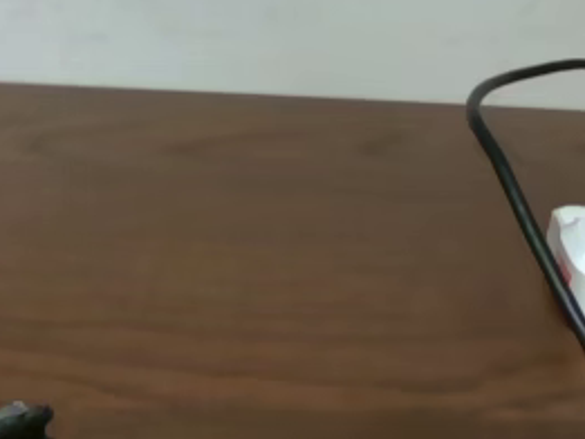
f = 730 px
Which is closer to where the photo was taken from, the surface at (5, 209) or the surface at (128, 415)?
the surface at (128, 415)
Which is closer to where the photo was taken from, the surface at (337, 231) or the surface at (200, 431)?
the surface at (200, 431)
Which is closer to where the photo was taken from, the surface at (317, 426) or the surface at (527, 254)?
the surface at (317, 426)
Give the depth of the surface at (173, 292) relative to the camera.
40.1 cm
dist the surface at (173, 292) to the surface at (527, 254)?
20.1 cm
